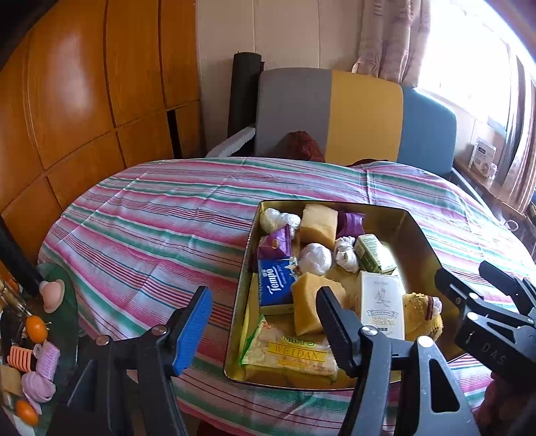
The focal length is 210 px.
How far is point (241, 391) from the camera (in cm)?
16.8
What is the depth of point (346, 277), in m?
0.273
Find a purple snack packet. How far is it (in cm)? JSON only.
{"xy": [274, 246], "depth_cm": 26.9}
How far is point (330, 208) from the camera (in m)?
0.333
